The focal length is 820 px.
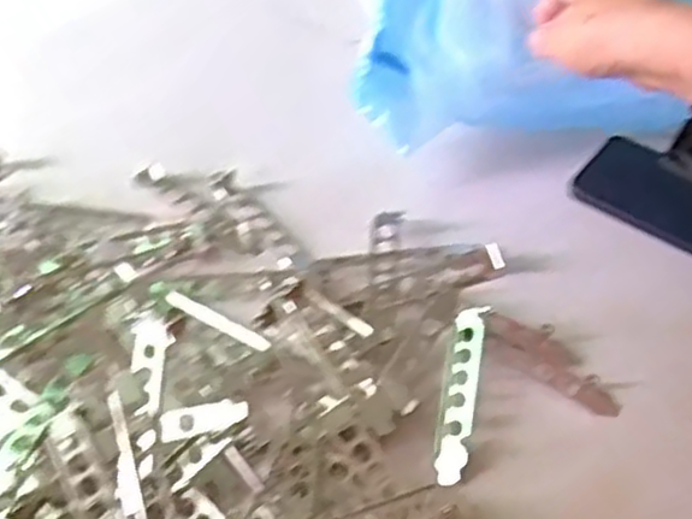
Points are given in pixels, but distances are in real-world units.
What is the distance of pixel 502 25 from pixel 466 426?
35.8 cm

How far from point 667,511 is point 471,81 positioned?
370 millimetres

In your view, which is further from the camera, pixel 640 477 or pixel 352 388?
pixel 352 388

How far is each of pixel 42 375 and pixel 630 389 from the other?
366 mm

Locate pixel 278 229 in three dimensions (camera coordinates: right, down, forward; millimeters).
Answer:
(-45, -19, 620)

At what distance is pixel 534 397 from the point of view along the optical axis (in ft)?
1.65

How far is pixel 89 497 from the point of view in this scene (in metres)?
0.46

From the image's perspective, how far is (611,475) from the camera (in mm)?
463

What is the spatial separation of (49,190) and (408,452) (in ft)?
1.23

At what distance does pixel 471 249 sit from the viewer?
0.58 m

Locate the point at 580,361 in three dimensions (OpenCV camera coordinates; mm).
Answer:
(155, 67, 522)

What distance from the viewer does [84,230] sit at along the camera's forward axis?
0.64 m

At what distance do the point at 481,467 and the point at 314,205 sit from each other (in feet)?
0.86

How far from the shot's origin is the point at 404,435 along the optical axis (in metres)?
0.49

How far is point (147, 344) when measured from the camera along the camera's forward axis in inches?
20.51

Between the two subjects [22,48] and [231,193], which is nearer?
[231,193]

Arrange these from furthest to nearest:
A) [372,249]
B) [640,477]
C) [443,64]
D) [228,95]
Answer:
1. [228,95]
2. [443,64]
3. [372,249]
4. [640,477]

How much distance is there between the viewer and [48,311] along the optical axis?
57.5cm

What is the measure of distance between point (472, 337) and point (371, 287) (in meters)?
0.08

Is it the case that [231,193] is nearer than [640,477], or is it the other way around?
[640,477]

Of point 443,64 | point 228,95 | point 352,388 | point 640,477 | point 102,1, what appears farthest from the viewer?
point 102,1

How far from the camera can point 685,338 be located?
529 millimetres

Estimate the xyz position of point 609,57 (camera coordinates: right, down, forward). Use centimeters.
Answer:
(15.1, -11.4, 46.9)
